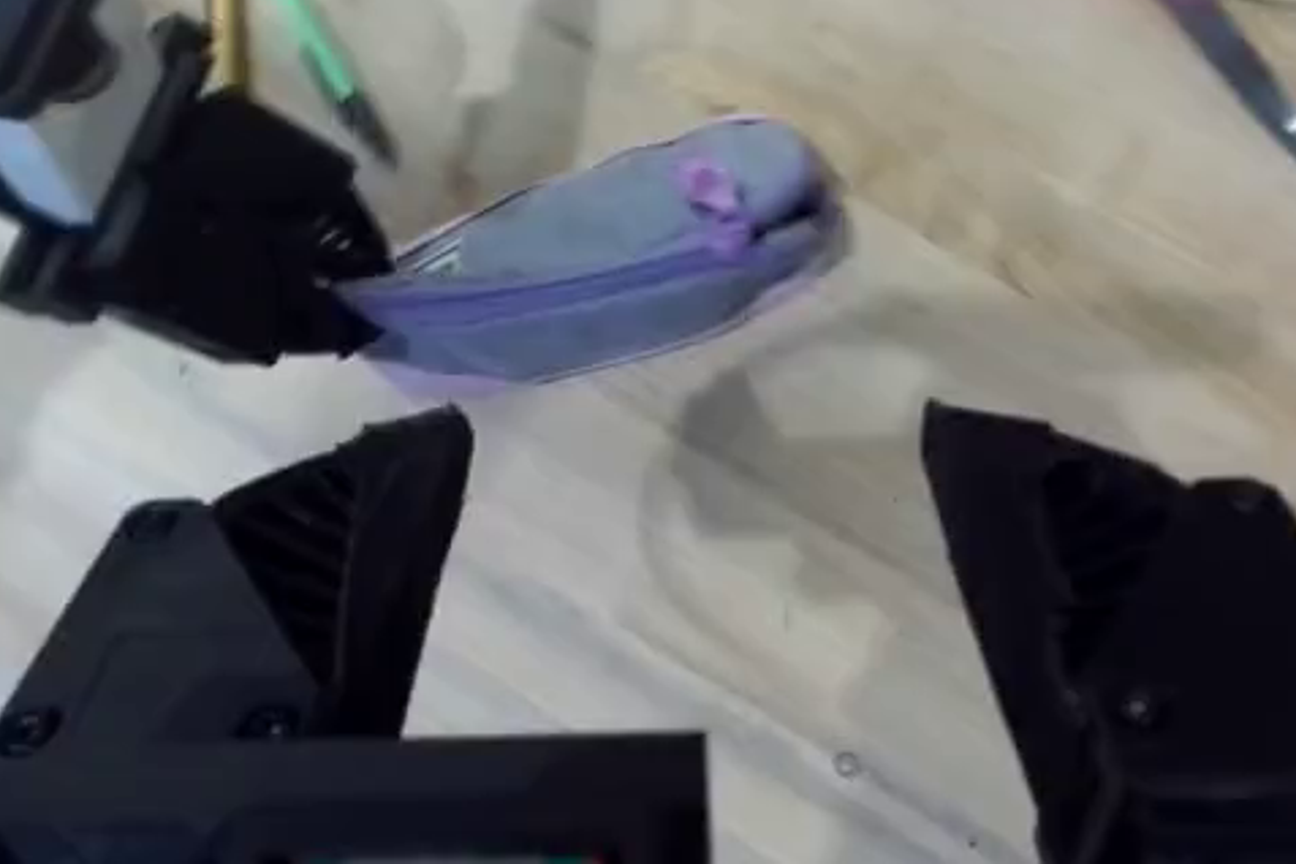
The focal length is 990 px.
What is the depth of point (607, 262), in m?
0.367
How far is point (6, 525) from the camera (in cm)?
50.0
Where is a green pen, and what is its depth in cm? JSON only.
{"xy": [338, 85], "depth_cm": 46.3}
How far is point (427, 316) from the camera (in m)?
0.375
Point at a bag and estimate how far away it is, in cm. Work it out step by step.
Pixel: (628, 256)
Endpoints: (364, 350), (830, 186)
Span in pixels = √((830 − 364)² + (350 − 186)²) = 494 px
Actual span ≈ 20.0 cm
Distance from the camera = focal length × actual span / span in pixels = 990 × 20.0 / 494 = 40.1 cm
